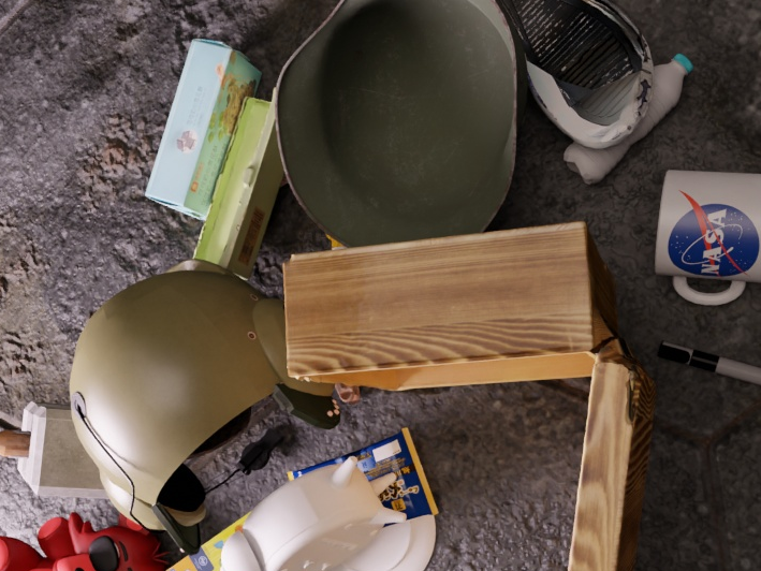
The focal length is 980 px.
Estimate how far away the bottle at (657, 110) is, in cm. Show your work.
Opposite edges: (575, 172), (689, 59)
Physical size ≈ 14.7 cm
Size in pixels = √((689 - 575)² + (172 - 59)²) = 161 px
Depth = focal length · physical size / size in pixels = 980 · 14.7 / 161 = 89.5 cm
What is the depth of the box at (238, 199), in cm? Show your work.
Opposite edges: (272, 103), (217, 266)
Physical size ≈ 17.5 cm
Size in pixels = √((272 - 217)² + (266 - 103)²) = 172 px
Depth = focal length · physical size / size in pixels = 980 · 17.5 / 172 = 99.7 cm
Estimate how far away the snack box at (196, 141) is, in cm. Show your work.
Opposite edges: (230, 47), (168, 208)
Physical size ≈ 18.1 cm
Size in pixels = √((230 - 168)² + (208 - 47)²) = 173 px
Depth = focal length · physical size / size in pixels = 980 · 18.1 / 173 = 102.5 cm
